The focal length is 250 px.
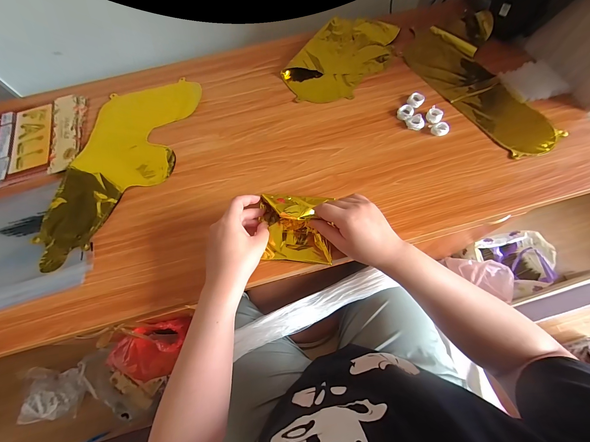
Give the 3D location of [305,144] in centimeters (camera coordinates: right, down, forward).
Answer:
(2.0, -14.5, 47.6)

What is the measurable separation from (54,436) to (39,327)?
121.0cm

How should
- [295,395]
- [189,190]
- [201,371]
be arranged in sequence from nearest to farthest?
[201,371]
[295,395]
[189,190]

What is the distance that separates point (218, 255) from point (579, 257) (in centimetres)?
160.4

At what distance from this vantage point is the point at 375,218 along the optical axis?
34.2 centimetres

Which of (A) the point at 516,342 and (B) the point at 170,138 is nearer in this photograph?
(A) the point at 516,342

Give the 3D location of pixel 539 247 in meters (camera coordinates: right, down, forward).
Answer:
(0.867, 0.094, 0.894)

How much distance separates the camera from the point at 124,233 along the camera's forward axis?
0.420 m

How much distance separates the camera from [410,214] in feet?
1.355

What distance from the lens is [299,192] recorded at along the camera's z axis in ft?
1.431

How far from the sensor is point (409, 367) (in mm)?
405

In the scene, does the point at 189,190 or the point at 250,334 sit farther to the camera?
the point at 250,334

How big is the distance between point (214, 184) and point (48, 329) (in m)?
0.319

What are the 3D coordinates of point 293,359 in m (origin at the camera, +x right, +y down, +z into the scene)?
(-0.003, 0.293, 0.534)

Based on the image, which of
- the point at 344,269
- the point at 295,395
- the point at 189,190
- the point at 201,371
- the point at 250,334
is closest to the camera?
the point at 201,371

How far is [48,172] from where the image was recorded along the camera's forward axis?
0.465 meters

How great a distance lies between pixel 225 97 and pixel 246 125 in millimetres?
102

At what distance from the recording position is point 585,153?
1.382 feet

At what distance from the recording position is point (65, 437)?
107.5 centimetres

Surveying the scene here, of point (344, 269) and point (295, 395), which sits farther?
point (344, 269)

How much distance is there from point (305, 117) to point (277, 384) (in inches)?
21.06

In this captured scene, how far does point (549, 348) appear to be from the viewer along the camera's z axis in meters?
0.310

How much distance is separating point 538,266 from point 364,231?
3.154ft
